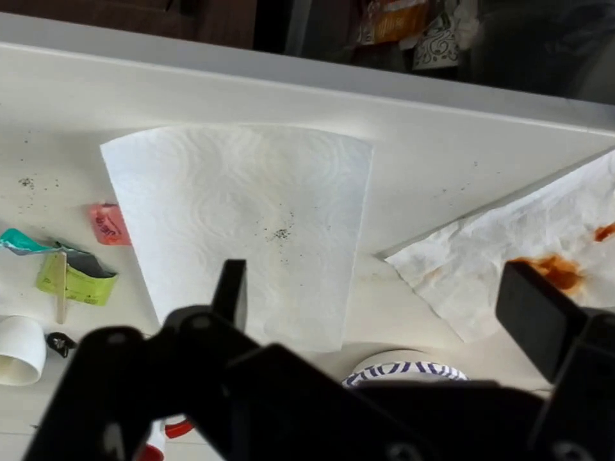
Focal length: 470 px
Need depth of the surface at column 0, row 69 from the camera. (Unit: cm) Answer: 26.6 centimeters.
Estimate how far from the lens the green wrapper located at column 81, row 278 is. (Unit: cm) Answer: 38.5 centimeters.
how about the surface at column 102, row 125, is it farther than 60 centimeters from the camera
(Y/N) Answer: N.
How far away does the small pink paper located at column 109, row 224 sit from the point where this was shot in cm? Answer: 34.8 centimeters.
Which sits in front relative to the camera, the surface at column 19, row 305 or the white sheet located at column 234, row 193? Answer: The white sheet located at column 234, row 193.
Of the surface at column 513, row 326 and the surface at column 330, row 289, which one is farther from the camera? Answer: The surface at column 330, row 289.
